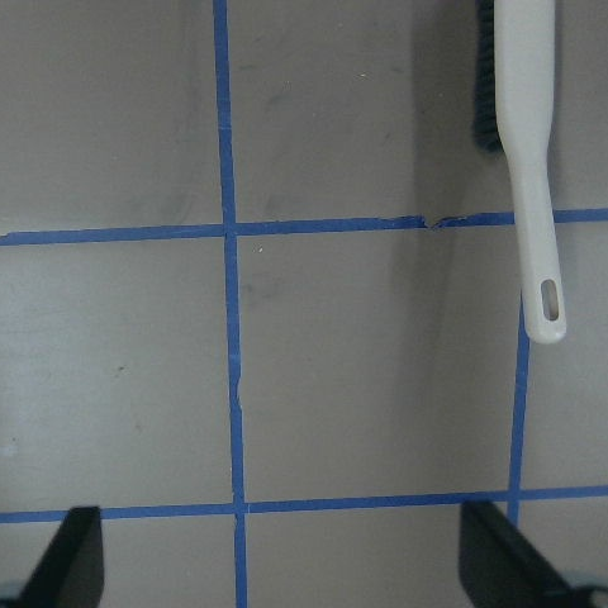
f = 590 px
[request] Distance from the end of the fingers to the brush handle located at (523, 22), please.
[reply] about 37.7 centimetres
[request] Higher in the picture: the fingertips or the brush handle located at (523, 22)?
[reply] the brush handle located at (523, 22)
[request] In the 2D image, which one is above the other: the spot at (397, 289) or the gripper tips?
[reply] the spot at (397, 289)
